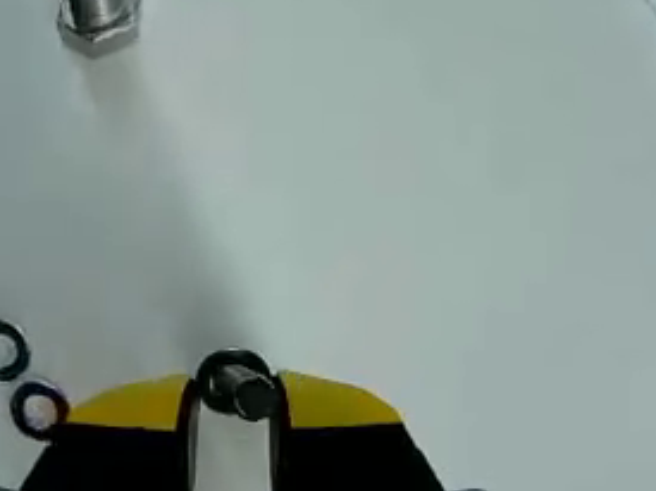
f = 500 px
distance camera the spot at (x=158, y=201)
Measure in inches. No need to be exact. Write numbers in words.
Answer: six inches
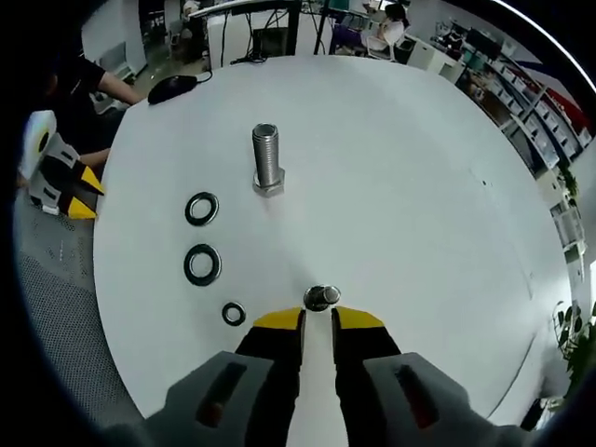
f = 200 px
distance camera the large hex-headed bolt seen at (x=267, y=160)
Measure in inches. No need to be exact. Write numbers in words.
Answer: six inches
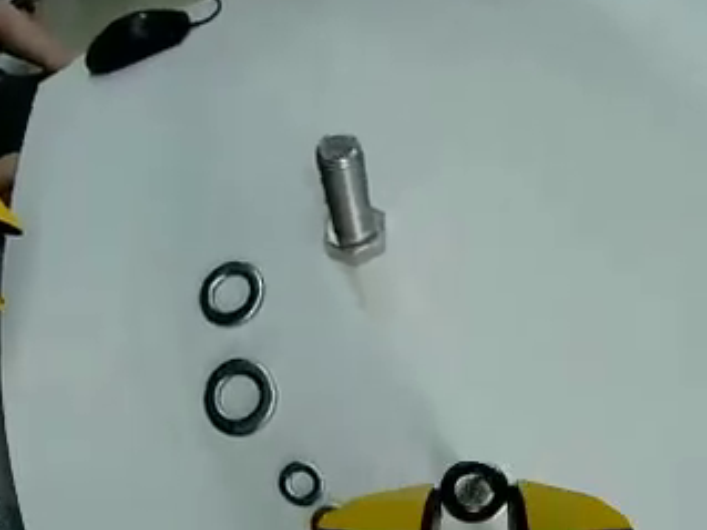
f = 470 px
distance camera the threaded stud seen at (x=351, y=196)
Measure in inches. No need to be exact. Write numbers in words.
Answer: eight inches
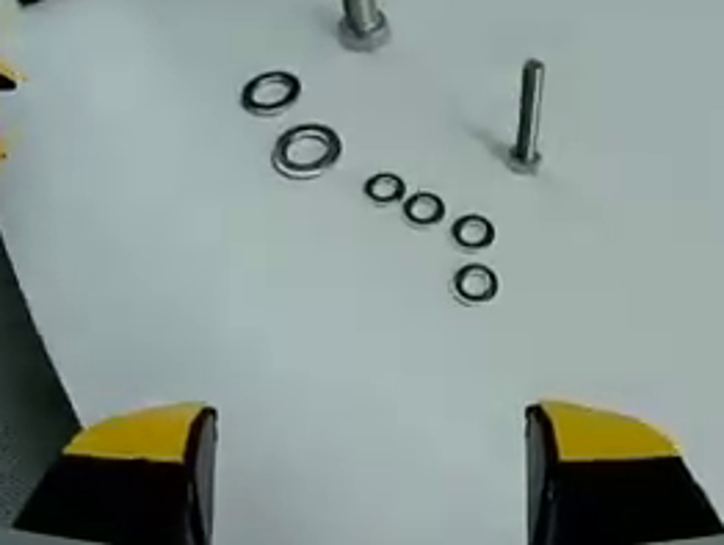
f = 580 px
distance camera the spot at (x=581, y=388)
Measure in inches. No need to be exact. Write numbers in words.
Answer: eight inches
